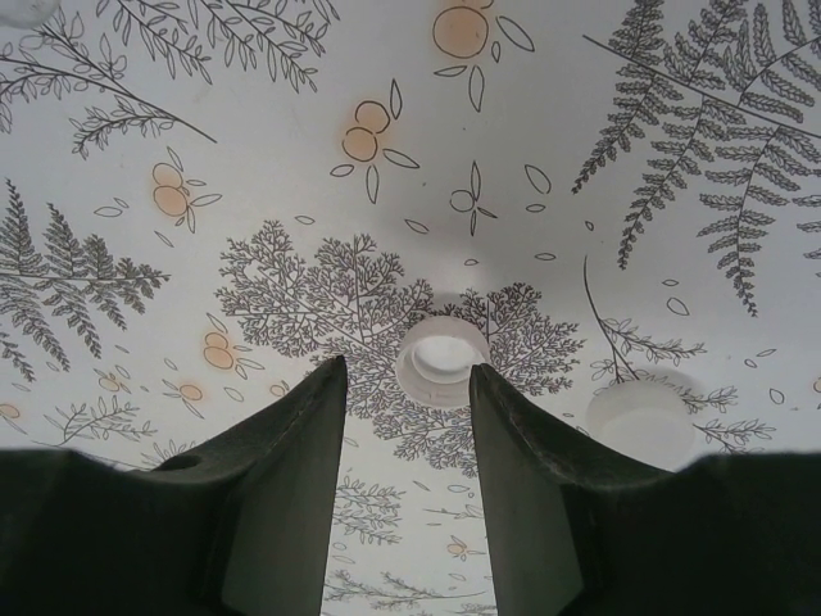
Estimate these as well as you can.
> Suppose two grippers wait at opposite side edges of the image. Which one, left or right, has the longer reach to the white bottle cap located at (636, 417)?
left
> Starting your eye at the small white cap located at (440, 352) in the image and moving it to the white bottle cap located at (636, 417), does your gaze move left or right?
right
